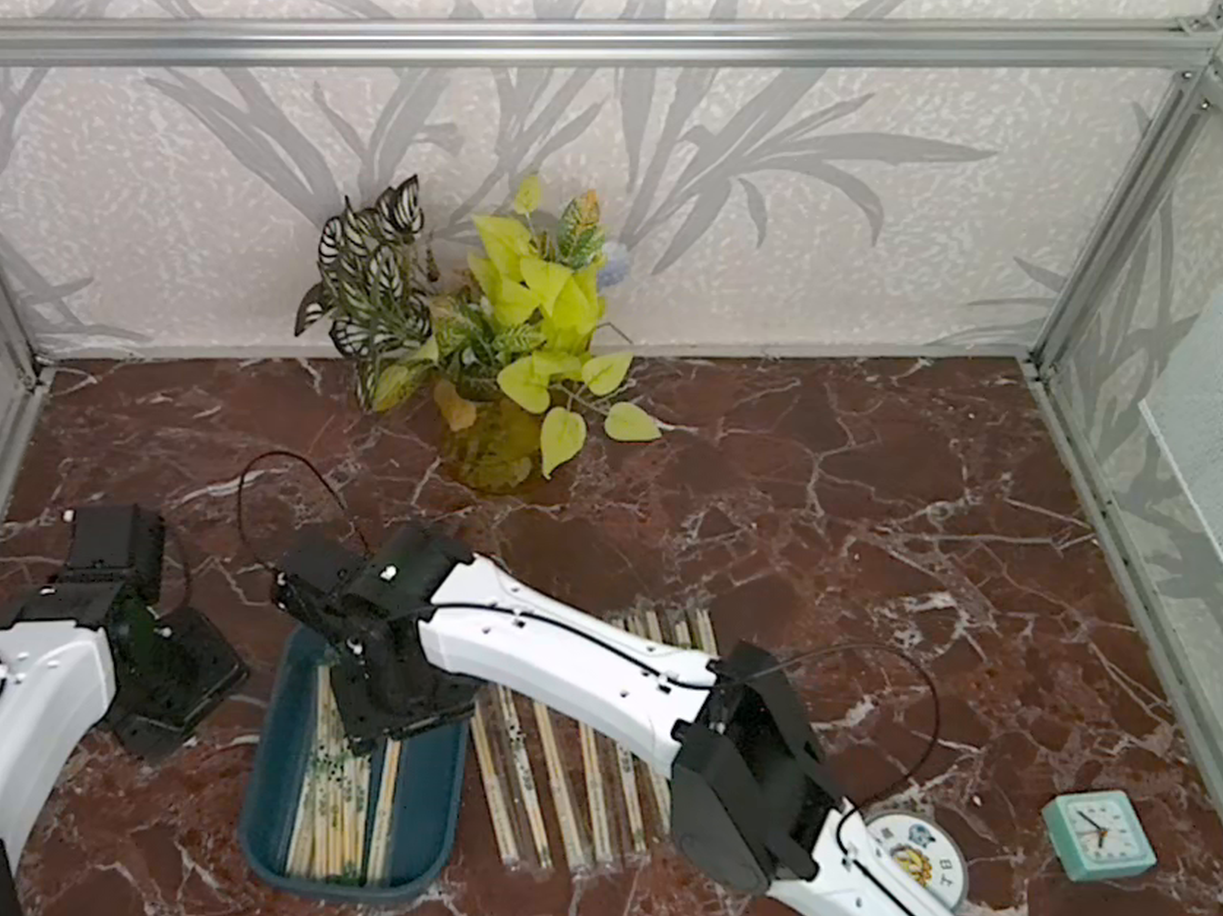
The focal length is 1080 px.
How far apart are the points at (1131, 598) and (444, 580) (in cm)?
76.4
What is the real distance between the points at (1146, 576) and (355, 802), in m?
0.825
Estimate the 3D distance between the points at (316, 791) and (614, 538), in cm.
38.0
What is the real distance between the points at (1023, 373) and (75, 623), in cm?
106.7
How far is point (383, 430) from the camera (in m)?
1.163
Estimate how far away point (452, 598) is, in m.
0.669
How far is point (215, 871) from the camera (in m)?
0.868
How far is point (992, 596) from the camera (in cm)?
103.2
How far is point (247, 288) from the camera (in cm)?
121.0
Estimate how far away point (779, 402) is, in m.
1.196
